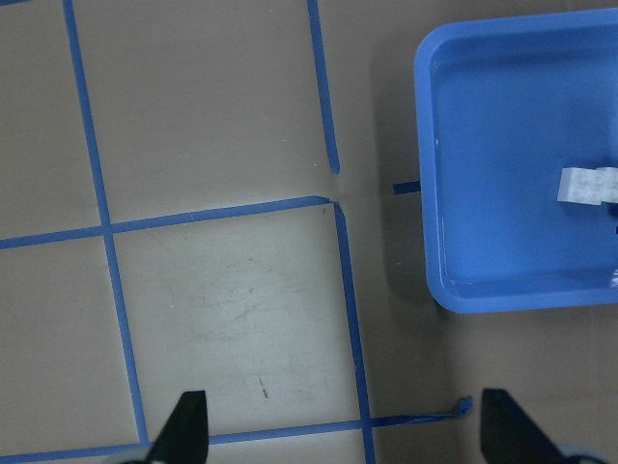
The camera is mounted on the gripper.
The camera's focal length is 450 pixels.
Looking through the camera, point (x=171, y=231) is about 46.2 centimetres away.
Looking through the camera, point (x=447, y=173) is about 44.1 centimetres away.
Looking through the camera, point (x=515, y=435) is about 12.1 centimetres away.
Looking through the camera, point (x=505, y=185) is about 44.0 centimetres away.
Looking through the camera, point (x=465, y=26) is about 39.8 centimetres away.
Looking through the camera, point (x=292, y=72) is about 44.1 centimetres away.
